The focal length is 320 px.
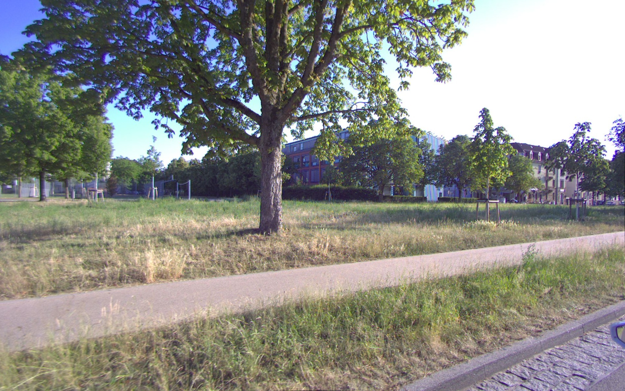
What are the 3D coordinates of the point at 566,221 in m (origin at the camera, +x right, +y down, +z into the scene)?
(11.15, 1.00, 14.21)

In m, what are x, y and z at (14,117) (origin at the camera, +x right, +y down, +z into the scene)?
(-22.44, -5.76, 23.98)

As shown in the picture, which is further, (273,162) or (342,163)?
(342,163)

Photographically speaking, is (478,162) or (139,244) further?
(478,162)

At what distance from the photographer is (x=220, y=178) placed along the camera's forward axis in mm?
60473

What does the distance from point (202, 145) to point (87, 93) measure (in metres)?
3.05

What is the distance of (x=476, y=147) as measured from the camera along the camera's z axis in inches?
501

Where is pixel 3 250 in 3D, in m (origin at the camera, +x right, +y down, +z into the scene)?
(-4.97, 0.81, 5.12)

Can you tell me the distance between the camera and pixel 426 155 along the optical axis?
4588cm

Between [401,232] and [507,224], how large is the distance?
19.4 ft

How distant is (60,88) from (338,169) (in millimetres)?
46051

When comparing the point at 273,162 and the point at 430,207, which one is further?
the point at 430,207

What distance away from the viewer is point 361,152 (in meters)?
41.5

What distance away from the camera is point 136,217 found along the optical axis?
976cm

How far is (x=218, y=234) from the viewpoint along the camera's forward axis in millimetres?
6898

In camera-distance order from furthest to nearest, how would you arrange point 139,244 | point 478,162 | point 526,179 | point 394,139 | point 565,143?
point 526,179, point 394,139, point 565,143, point 478,162, point 139,244

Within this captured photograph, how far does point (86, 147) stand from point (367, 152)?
29295 millimetres

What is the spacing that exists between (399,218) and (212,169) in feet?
203

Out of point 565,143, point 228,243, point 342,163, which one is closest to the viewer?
point 228,243

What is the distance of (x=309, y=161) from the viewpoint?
66.6 metres

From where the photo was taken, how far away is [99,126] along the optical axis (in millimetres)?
21497

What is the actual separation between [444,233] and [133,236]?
25.5 feet

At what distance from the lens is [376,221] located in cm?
1125
